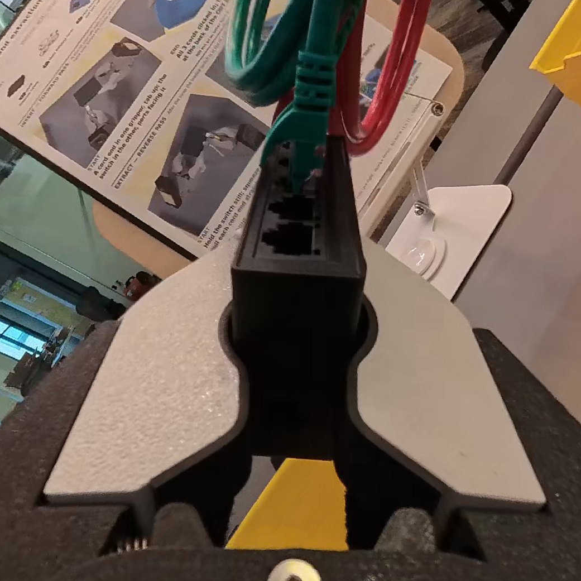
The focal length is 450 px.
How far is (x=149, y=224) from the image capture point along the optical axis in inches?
16.05

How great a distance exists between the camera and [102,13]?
439 millimetres

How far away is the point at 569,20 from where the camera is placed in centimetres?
38.7

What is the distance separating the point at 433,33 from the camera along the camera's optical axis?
422mm

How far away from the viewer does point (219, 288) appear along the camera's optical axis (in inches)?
4.11

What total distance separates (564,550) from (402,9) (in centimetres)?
13.4

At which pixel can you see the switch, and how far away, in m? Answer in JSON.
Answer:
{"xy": [297, 259], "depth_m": 0.083}

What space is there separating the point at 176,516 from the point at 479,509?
0.041 metres

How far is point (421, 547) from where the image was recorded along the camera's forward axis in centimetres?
5.8

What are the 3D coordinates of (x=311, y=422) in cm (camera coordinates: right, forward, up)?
(0.4, 10.0, -2.9)

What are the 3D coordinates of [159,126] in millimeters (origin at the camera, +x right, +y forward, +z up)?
(-121, 410, 151)

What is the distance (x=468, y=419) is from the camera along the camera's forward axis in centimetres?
7.4

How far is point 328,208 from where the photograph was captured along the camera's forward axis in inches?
3.92
